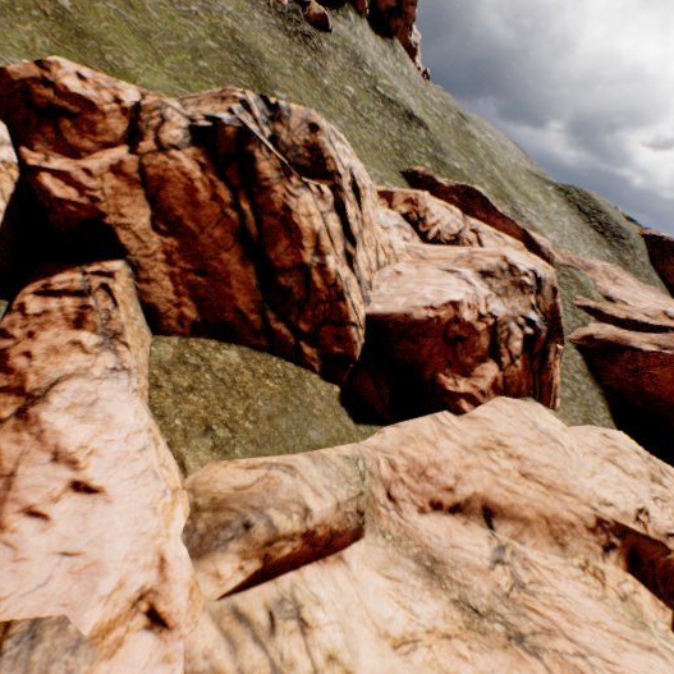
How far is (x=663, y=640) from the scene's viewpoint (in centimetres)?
1298

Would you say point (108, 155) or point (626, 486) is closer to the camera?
point (108, 155)

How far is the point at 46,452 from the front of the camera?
9.82 metres

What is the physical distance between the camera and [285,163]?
17681 millimetres

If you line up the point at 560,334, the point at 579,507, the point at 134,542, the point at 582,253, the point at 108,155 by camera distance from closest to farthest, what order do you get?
the point at 134,542 → the point at 108,155 → the point at 579,507 → the point at 560,334 → the point at 582,253

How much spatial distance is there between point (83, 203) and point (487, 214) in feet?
118

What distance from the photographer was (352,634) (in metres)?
9.81

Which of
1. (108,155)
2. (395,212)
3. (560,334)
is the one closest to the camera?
(108,155)

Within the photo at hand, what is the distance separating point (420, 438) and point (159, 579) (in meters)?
11.3

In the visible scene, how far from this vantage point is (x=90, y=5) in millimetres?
27437

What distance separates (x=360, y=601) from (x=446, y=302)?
41.6 ft

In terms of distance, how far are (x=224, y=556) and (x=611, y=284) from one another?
53957mm

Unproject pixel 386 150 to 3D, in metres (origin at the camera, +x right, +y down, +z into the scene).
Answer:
(5.04, -18.79, 43.04)

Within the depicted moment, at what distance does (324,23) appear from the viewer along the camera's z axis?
49938 mm

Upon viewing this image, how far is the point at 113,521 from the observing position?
8.84 meters

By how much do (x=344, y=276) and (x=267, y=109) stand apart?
842 cm

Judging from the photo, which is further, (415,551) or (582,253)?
(582,253)

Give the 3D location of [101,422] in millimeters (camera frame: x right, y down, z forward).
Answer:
(-6489, 2386, 11069)

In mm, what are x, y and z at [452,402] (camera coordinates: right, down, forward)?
(5448, 3141, 19281)

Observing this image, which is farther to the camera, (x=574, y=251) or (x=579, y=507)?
(x=574, y=251)

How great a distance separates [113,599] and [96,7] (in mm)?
35224

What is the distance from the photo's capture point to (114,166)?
582 inches

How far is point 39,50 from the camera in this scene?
73.8 ft
